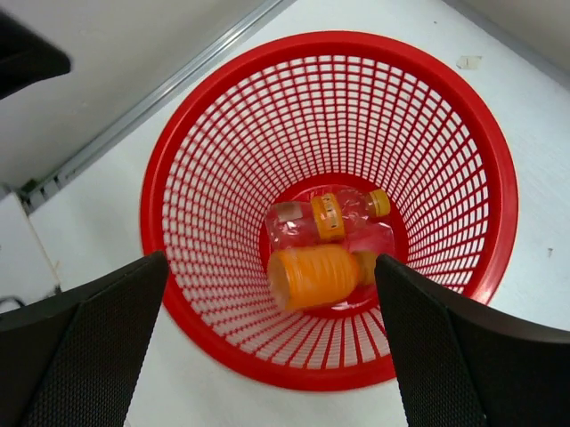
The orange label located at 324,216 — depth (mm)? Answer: 394 mm.
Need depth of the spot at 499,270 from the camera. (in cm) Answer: 20.7 cm.
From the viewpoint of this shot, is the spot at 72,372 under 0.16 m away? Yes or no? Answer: Yes.
